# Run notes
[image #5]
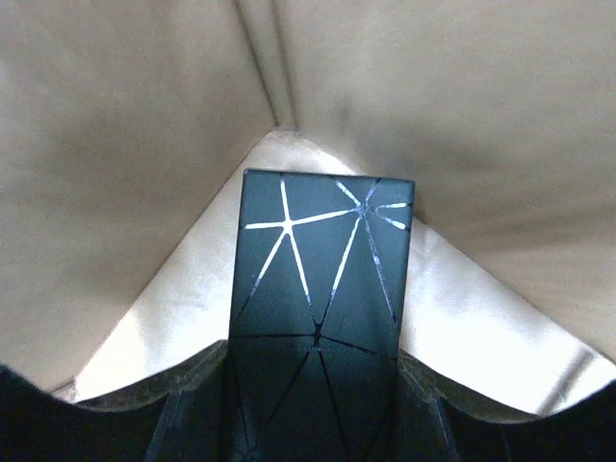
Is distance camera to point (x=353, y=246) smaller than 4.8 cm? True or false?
false
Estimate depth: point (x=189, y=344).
about 19 cm
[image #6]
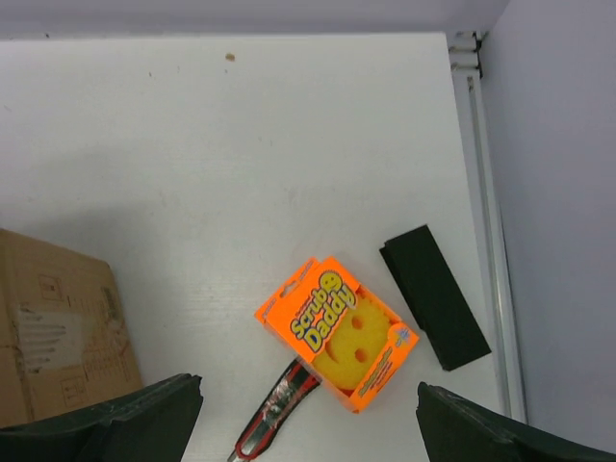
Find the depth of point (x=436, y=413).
about 11 cm
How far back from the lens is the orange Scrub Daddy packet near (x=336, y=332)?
about 36 cm
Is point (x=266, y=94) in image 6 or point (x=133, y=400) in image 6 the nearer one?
point (x=133, y=400) in image 6
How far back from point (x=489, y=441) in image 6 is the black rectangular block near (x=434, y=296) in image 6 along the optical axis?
about 32 cm
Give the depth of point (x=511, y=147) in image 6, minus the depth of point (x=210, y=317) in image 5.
30 cm
